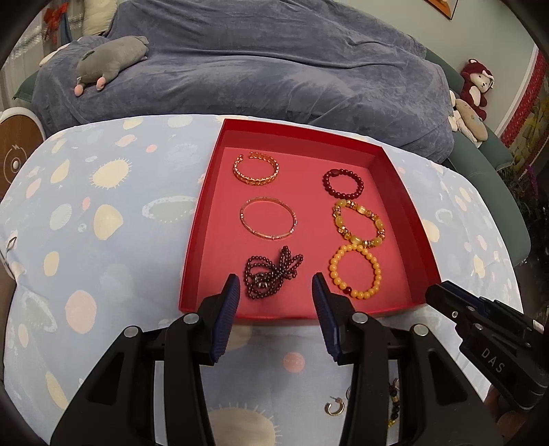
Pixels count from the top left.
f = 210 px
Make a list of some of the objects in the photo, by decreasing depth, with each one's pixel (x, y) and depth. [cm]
- dark red beaded bracelet: [333, 172]; 28.8 cm
- thin gold bangle: [246, 179]; 25.1 cm
- yellow beaded bracelet: [346, 234]; 23.1 cm
- red box: [219, 246]; 20.0 cm
- yellow beaded bracelet: [337, 280]; 19.6 cm
- black beaded bracelet: [263, 284]; 18.1 cm

